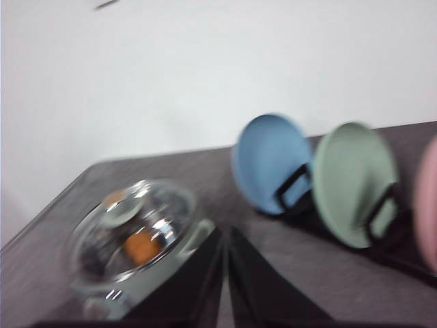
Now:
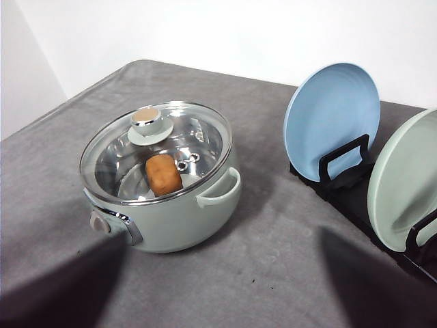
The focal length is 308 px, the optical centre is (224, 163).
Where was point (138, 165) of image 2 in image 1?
[119, 249]
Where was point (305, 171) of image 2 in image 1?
[268, 209]
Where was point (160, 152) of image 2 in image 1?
[137, 231]
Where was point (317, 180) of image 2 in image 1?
[279, 211]
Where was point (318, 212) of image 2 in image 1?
[289, 239]
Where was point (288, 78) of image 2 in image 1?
[232, 139]
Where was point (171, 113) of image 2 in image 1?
[136, 195]
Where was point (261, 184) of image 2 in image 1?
hidden
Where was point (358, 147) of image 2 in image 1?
[302, 176]
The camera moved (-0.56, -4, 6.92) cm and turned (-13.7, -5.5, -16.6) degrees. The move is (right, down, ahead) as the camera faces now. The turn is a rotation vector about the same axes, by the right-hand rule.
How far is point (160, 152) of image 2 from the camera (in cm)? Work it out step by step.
Match in image 1: (137, 231)
Lens distortion: small
Corrected for the turn = (137, 231) rotated by (13.7, 5.5, 16.6) degrees = (164, 134)
Disparity in y = 134 - 152 = -18 px
Pixels from centre = 134 - 163 = -29 px
Depth = (focal length · move down - pixels from centre · move ahead) / disparity = (308 · (-4) - (-29) · 6.92) / (-18) = (-1232 - (-200.68)) / (-18) = -1031.32 / (-18) = 57.3 cm
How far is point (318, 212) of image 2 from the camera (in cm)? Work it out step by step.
Match in image 1: (289, 239)
Lens distortion: small
Corrected for the turn = (289, 239) rotated by (13.7, 5.5, 16.6) degrees = (304, 185)
Disparity in y = 185 - 212 = -27 px
Pixels from centre = 185 - 163 = 22 px
Depth = (focal length · move down - pixels from centre · move ahead) / disparity = (308 · (-4) - 22 · 6.92) / (-27) = (-1232 - 152.24) / (-27) = -1384.24 / (-27) = 51.3 cm
